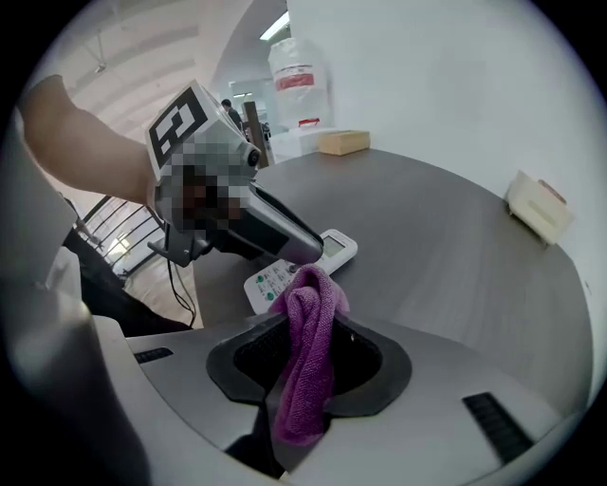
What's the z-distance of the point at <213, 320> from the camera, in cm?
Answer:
13.5
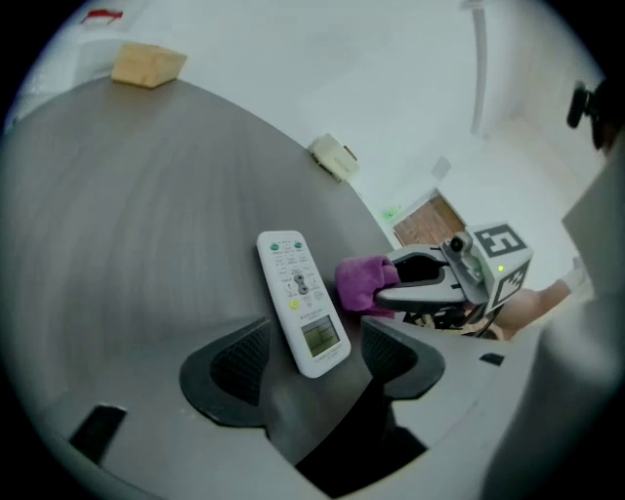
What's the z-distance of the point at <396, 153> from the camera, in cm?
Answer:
87.9
